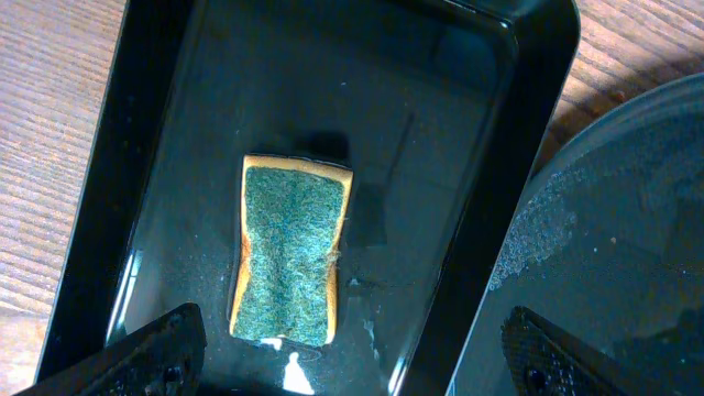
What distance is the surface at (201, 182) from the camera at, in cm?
19.1 centimeters.
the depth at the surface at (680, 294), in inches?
9.1 inches.
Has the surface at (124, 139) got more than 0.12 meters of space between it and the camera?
Yes.
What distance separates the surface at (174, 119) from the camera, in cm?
18.5 centimeters.
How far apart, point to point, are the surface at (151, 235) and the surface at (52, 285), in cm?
6.1 centimeters.
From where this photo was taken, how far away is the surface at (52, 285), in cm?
19.2 centimeters.
